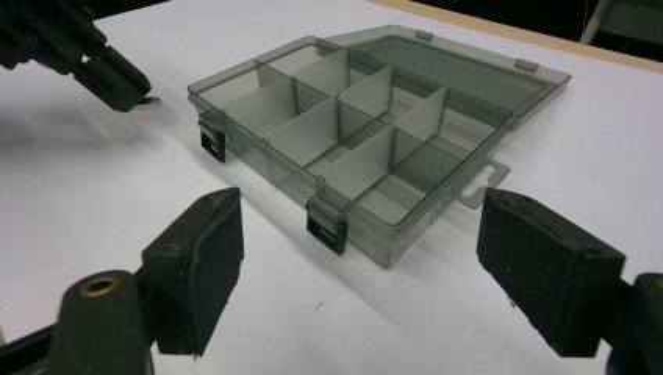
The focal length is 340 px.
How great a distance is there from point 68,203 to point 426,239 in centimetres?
23.6

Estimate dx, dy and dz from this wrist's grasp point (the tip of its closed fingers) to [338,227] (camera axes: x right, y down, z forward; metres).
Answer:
(-0.005, 0.014, 0.063)

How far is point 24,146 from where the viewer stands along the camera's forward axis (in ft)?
0.90

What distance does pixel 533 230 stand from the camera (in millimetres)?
75

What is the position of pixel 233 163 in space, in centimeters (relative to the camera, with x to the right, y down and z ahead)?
(-7.2, -1.8, 25.2)

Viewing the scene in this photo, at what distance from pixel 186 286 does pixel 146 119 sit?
282mm

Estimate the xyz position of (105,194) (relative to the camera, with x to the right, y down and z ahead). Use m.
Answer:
(-0.156, 0.005, 0.233)

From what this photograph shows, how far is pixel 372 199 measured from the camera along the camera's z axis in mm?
220

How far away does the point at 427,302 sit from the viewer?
0.559ft

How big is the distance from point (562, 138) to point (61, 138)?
1.326 feet

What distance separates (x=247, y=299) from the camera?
175mm

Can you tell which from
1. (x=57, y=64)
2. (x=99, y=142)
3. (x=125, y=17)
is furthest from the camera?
(x=125, y=17)

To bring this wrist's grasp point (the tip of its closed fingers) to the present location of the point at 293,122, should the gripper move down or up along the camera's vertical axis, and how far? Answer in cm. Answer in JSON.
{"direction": "up", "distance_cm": 4.8}

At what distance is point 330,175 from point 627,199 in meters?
0.19

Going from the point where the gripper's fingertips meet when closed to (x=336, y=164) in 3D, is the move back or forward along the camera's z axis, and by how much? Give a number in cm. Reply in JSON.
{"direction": "forward", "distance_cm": 7.8}

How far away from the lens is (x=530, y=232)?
0.07m

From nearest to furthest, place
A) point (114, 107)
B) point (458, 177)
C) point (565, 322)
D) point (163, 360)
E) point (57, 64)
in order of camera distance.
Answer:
point (565, 322) < point (163, 360) < point (458, 177) < point (57, 64) < point (114, 107)

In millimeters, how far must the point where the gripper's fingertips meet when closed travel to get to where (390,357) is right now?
83

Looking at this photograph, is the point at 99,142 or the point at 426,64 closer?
the point at 99,142

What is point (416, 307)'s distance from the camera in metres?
0.17

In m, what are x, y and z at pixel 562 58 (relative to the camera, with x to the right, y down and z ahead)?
(0.242, -0.135, 0.353)

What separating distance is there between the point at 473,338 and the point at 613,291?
10.7cm

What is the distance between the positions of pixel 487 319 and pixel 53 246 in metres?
0.25

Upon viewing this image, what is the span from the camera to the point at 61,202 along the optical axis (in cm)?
23.0

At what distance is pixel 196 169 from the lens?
249 mm

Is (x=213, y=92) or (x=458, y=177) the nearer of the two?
(x=458, y=177)

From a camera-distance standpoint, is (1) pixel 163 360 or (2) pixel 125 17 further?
(2) pixel 125 17
